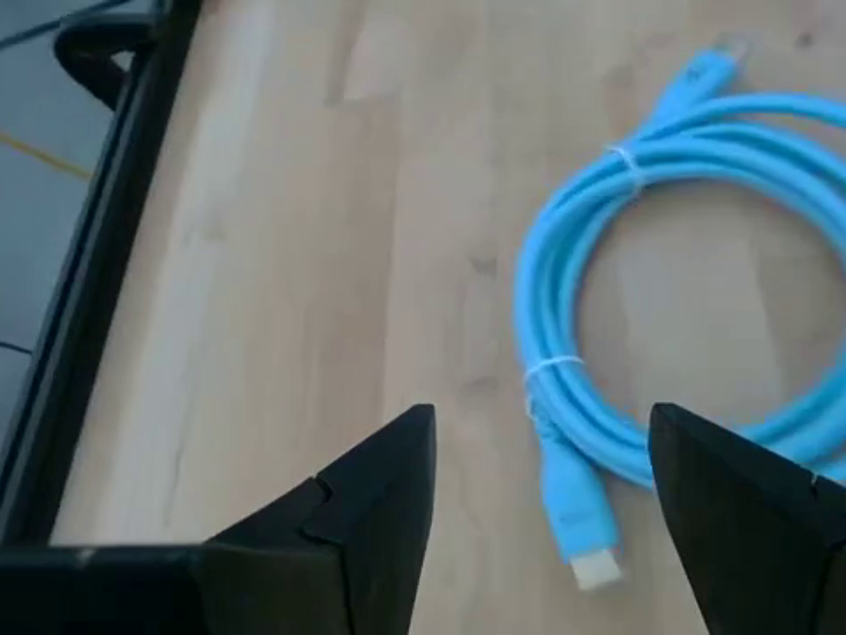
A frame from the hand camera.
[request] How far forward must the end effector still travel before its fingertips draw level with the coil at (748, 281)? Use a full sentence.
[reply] The fingertips would draw level with the coil at (748, 281) after a forward move of 8.7 cm.
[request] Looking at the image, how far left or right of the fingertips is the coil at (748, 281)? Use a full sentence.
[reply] Compared with the fingertips, the coil at (748, 281) sits off to the side by 7.6 cm right.
